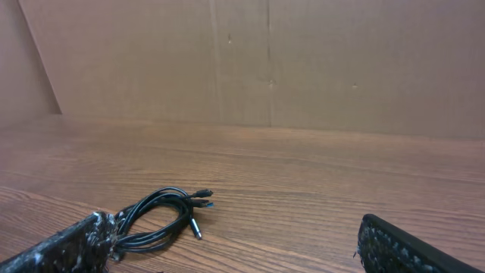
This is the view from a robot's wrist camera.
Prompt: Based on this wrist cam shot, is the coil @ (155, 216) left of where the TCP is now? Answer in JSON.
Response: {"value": true}

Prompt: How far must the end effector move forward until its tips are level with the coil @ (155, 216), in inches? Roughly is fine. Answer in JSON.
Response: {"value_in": 9}

